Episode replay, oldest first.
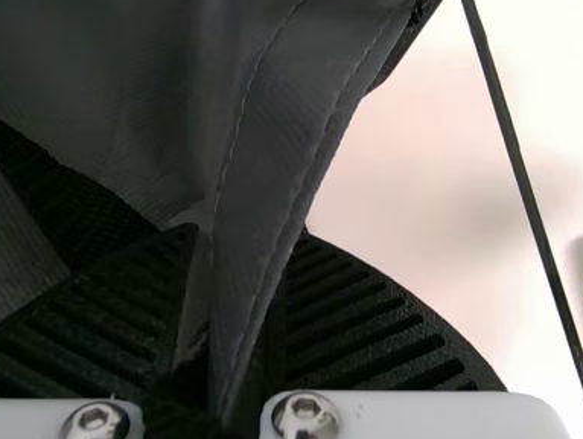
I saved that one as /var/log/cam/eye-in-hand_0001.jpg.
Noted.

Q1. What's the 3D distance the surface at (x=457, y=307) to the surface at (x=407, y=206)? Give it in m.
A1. 0.083 m.

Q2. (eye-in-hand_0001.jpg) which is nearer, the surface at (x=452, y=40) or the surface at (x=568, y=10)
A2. The surface at (x=452, y=40).

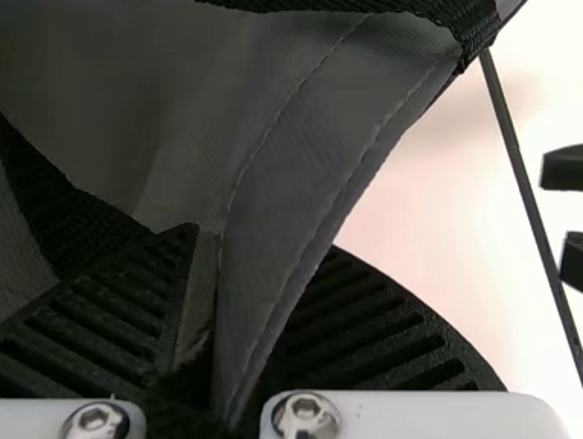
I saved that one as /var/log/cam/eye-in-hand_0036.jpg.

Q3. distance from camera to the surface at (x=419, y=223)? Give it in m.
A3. 0.433 m.

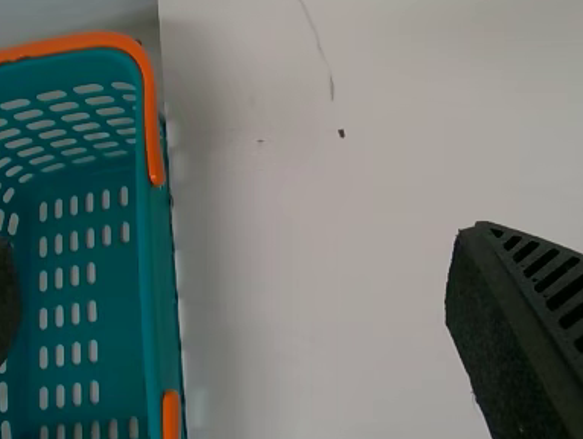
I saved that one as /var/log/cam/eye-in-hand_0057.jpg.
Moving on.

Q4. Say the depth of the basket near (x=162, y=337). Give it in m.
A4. 0.349 m.

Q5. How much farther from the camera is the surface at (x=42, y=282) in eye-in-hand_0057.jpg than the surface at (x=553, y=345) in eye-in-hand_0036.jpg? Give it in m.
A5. 0.097 m.

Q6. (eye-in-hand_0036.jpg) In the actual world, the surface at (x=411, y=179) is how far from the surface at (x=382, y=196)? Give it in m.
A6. 0.033 m.

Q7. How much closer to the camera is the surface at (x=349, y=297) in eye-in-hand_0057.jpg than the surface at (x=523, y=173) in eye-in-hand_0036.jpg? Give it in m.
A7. 0.129 m.

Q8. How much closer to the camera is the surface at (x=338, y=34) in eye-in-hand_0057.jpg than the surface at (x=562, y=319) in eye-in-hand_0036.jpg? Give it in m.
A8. 0.076 m.

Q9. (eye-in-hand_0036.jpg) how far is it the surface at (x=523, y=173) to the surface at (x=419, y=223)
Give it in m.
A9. 0.139 m.

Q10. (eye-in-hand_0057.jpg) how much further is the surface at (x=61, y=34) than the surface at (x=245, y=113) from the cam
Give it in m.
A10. 0.192 m.

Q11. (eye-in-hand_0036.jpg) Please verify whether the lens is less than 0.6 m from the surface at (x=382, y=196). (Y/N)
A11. Y.

